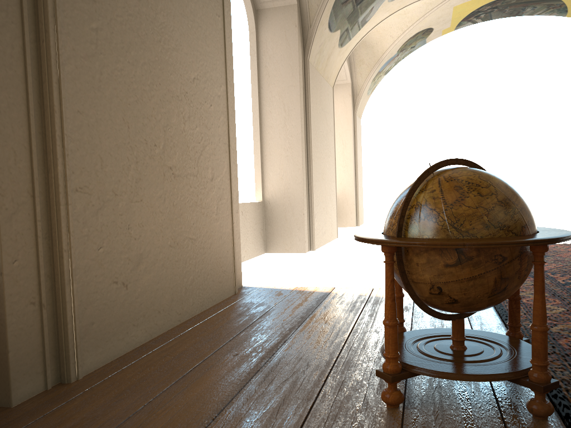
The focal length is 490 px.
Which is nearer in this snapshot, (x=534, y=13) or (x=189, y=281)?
(x=189, y=281)

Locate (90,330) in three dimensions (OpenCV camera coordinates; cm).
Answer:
(-144, 78, 365)

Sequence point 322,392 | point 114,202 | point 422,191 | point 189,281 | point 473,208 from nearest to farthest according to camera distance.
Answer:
point 473,208
point 422,191
point 322,392
point 114,202
point 189,281

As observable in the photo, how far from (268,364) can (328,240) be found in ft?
29.7

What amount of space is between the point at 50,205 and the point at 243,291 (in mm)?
3488

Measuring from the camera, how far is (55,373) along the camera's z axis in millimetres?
3418

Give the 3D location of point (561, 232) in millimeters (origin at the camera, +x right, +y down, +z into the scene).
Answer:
(1580, 47, 2828)

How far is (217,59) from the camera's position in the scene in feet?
19.7

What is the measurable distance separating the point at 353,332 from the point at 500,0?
16089mm

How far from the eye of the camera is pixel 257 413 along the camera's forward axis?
285cm

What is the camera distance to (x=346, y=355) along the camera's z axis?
3.81 meters

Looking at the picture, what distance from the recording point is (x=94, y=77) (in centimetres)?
375

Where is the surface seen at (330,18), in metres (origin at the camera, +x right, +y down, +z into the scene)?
(1.00, -4.57, 11.01)

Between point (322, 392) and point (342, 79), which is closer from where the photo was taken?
point (322, 392)

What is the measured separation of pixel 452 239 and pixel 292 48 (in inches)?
341

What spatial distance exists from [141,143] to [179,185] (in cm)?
76

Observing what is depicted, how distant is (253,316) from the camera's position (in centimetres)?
515

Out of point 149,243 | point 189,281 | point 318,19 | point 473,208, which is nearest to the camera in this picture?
point 473,208

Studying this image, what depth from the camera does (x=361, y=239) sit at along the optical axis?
299 centimetres

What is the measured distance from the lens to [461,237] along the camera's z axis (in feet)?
8.78

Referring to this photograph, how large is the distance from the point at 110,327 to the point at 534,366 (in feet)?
9.75

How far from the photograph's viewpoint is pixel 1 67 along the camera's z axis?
9.95 feet

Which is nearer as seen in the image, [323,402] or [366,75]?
[323,402]
